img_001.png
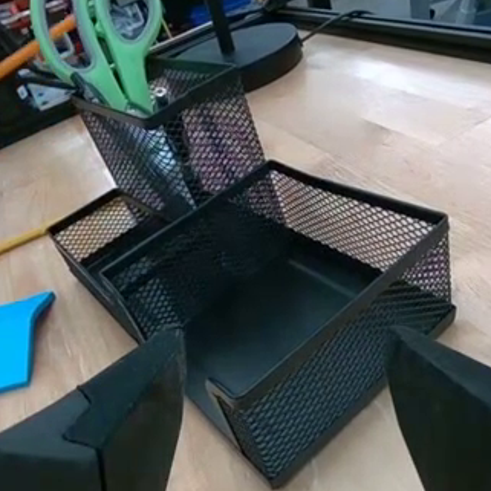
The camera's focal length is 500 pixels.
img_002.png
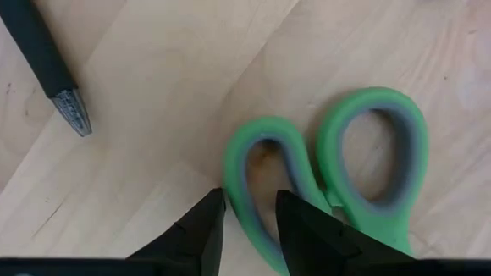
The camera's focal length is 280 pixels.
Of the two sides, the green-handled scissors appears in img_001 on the left.
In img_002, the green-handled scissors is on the right.
